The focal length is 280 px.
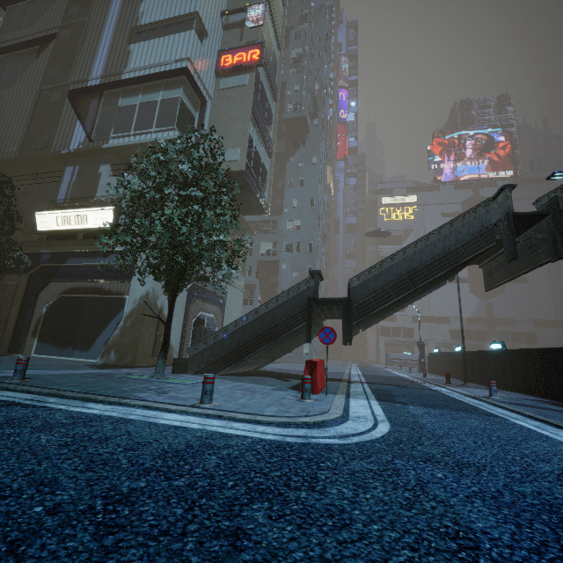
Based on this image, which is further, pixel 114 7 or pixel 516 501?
pixel 114 7

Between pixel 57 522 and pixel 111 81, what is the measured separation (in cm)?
2395

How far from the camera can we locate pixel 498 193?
991cm

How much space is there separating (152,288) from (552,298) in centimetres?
8501

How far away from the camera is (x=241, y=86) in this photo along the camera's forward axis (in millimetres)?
19531

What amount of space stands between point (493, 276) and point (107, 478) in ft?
51.3

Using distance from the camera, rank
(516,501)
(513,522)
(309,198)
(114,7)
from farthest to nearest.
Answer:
(309,198)
(114,7)
(516,501)
(513,522)

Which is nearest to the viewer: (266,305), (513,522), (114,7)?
(513,522)

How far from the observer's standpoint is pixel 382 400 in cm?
787

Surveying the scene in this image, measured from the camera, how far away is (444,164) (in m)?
78.0

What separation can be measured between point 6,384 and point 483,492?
29.0ft

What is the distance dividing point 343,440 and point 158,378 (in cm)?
652

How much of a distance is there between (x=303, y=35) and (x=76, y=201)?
39.8 m

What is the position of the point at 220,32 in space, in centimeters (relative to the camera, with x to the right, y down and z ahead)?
(-457, -1858, 2105)

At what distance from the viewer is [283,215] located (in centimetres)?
3594

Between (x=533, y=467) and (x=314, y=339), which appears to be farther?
(x=314, y=339)

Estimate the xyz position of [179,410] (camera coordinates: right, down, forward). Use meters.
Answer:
(-1.84, 2.31, 5.05)

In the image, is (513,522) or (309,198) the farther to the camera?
(309,198)

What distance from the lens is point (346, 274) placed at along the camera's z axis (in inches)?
2832

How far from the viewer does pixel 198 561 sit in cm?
155

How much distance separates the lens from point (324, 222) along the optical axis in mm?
42656

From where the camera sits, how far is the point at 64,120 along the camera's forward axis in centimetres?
1836

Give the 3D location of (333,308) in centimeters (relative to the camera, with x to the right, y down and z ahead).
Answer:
(215, 110, 1156)
